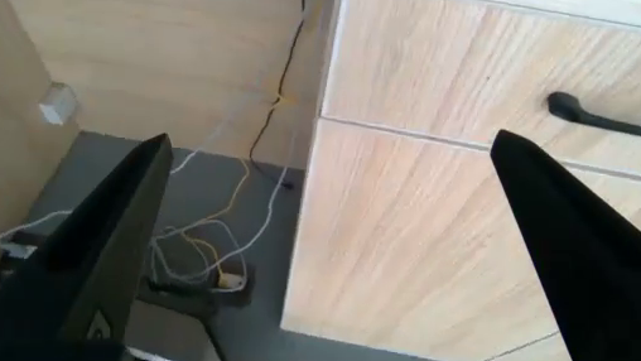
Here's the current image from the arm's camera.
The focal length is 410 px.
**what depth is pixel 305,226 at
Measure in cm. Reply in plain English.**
Pixel 305,226 has a depth from the camera of 57 cm.

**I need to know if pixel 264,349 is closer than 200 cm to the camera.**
Yep.

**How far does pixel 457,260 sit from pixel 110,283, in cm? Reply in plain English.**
The estimated distance from pixel 457,260 to pixel 110,283 is 57 cm.

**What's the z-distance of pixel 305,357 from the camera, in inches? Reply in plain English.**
From the lens, pixel 305,357 is about 40 in away.

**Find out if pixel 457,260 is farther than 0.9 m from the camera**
Nope.

